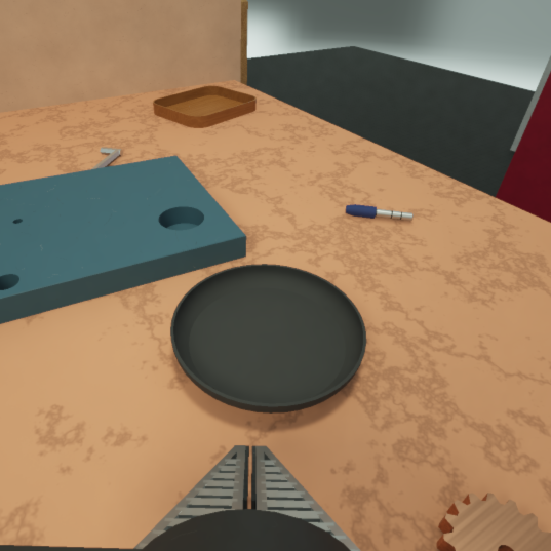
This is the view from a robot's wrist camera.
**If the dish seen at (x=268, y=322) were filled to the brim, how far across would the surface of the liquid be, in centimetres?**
Roughly 10 centimeters.

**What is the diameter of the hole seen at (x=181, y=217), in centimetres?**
Roughly 3 centimeters.

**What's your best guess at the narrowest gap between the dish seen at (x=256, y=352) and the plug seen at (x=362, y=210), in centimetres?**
Roughly 11 centimeters.

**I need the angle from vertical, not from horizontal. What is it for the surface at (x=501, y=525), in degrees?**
Roughly 90°.

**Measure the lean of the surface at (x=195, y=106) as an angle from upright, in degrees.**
Roughly 90°.

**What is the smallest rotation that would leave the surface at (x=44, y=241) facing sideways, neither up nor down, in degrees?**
Roughly 90°.

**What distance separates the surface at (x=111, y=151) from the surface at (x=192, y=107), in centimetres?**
Roughly 18 centimeters.

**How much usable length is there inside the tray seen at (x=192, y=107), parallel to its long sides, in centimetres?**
Roughly 12 centimeters.

